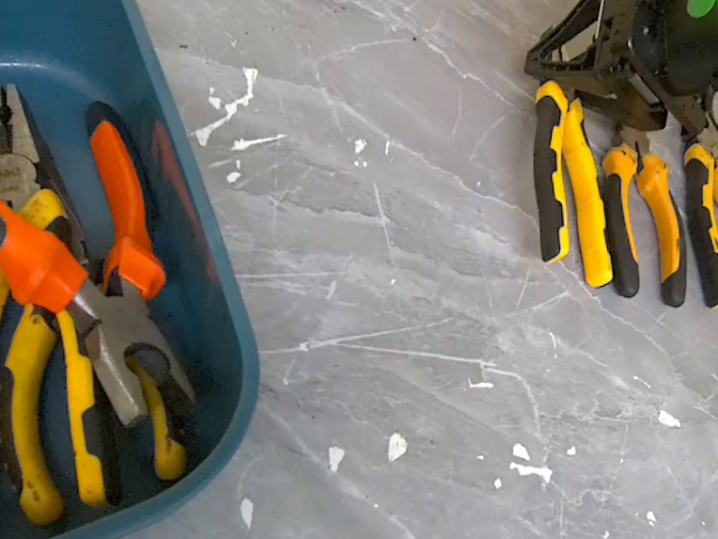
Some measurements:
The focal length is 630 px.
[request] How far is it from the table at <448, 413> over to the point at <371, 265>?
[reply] 8.5cm
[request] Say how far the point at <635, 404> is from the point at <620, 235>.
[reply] 10.1cm
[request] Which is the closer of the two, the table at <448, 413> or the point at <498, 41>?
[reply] the table at <448, 413>
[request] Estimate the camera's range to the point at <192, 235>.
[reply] 27.0cm
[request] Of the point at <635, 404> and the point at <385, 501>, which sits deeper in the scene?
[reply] the point at <635, 404>
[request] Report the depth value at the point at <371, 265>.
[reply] 34.4cm
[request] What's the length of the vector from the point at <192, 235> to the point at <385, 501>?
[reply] 13.5cm
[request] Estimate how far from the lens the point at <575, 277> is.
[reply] 37.1cm
